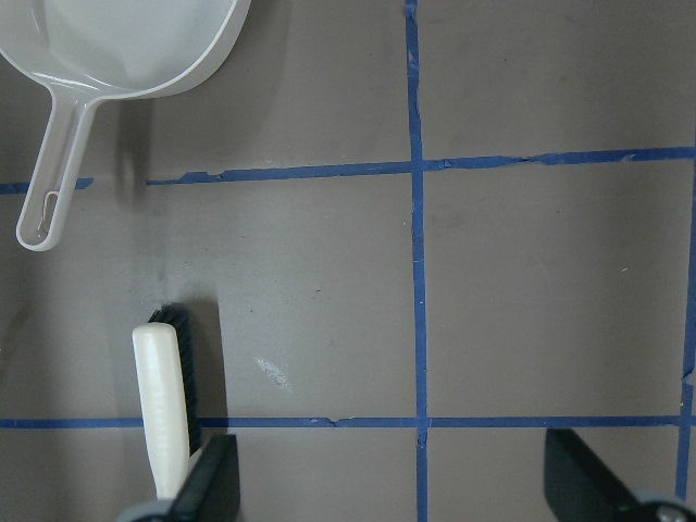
[request] If y counts upward from the bottom of the image, does min(y of the dustpan handle at pixel 51,187, y of the brush handle at pixel 156,347) equal the y of the dustpan handle at pixel 51,187?
[reply] no
[request] If the image were wrongly displayed as its mirror image, which way would one look from the dustpan handle at pixel 51,187 to find the brush handle at pixel 156,347, left or right?
[reply] left
[request] Which direction, left or right, should a viewer glance to move from the brush handle at pixel 156,347 over to the dustpan handle at pixel 51,187 in this picture?
[reply] left
